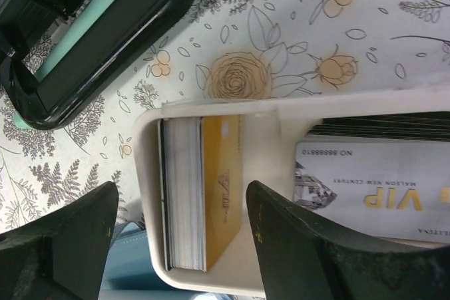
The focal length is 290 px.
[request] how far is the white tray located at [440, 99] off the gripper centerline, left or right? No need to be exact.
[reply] right by 9 centimetres
